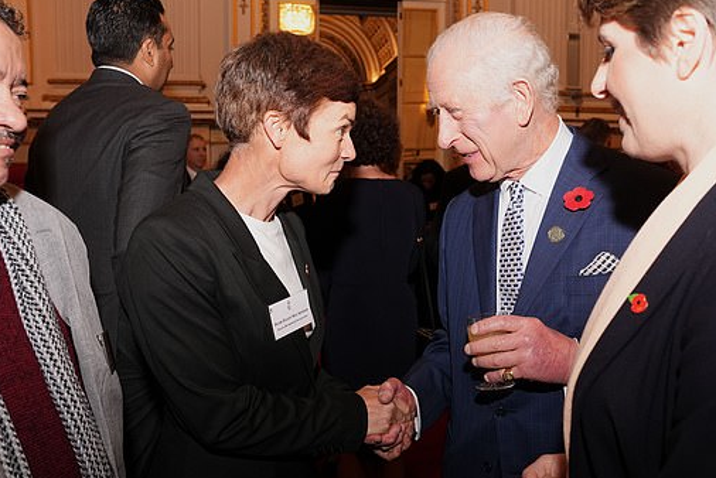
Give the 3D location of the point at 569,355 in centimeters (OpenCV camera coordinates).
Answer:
(51, 28, 161)

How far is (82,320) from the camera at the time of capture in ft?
5.52

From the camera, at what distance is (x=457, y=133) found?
1961 mm

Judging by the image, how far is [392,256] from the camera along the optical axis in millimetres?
3447

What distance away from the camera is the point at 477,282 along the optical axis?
6.30ft

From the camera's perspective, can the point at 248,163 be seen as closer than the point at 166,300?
No

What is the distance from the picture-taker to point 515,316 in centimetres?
163

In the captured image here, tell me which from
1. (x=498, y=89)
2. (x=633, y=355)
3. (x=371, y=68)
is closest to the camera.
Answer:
(x=633, y=355)

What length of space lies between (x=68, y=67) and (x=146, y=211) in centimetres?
606

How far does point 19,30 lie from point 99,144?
1.23 metres

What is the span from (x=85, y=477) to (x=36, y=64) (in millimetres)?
7422

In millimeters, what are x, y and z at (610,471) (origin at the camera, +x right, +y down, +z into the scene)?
(377, 348, 998)

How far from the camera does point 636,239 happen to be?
1117 millimetres

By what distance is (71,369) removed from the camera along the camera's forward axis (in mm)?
1587

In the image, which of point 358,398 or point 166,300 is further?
point 358,398

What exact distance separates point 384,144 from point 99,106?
4.46 ft

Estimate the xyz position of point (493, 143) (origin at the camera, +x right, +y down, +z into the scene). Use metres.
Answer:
(0.38, -0.27, 1.88)

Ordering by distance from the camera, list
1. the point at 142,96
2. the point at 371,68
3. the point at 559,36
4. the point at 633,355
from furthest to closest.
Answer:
the point at 371,68 > the point at 559,36 > the point at 142,96 > the point at 633,355

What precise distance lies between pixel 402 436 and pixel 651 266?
118 cm

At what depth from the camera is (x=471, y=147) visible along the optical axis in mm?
1932

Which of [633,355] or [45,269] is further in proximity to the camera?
[45,269]

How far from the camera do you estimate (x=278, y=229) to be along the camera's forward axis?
201cm

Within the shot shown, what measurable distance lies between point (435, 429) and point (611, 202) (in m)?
3.28
